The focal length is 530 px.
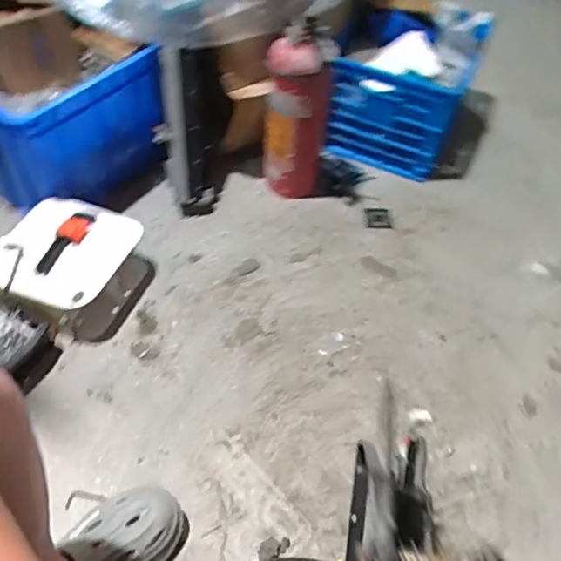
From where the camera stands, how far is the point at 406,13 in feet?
4.446

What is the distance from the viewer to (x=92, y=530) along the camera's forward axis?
735 millimetres

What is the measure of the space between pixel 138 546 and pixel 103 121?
2.802 ft

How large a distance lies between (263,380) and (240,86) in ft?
2.220

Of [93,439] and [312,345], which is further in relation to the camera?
[312,345]

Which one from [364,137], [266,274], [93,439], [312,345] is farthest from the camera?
[364,137]

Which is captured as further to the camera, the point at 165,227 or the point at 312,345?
the point at 165,227

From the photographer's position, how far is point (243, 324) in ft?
3.546

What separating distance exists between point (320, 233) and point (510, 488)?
0.668 meters

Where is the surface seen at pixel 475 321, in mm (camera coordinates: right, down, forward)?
(403, 86, 1098)

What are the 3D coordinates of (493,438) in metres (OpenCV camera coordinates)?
(0.382, 0.284, 0.950)

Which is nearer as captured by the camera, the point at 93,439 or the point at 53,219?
the point at 93,439

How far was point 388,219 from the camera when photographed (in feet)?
4.259

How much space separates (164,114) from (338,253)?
1.682 feet

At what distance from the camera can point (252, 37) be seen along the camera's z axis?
1205 millimetres

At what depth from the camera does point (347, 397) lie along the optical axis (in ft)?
3.211

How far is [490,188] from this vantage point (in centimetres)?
134.0

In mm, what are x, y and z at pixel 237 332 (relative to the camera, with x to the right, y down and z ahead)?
(-87, 105, 1070)

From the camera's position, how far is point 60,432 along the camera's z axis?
88.0 centimetres

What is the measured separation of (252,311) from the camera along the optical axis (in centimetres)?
110.6

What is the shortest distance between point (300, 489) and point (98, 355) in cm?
45.3

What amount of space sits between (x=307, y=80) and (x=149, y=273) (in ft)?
1.752

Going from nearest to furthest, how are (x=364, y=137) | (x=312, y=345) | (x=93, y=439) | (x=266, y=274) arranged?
(x=93, y=439) → (x=312, y=345) → (x=266, y=274) → (x=364, y=137)
